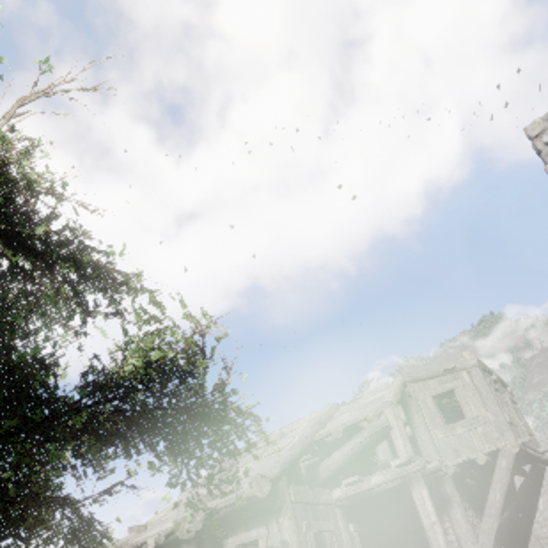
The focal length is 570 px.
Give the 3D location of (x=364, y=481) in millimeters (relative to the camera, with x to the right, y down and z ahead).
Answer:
(2447, 5591, 14437)

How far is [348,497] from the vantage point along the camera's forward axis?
47.8 ft

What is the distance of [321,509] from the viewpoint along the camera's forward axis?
14103mm

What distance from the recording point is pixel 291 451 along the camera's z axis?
46.3 feet

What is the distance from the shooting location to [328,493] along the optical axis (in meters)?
14.7

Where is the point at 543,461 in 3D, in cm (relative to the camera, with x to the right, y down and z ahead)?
(881, 618, 1734)

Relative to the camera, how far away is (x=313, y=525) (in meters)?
13.3

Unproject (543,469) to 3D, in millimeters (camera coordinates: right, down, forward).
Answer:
(9168, 6672, 18019)

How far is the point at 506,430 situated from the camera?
15.1 metres

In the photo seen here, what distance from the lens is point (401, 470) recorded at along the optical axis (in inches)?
550

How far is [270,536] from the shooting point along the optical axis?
12.8 meters

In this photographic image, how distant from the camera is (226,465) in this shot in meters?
19.4
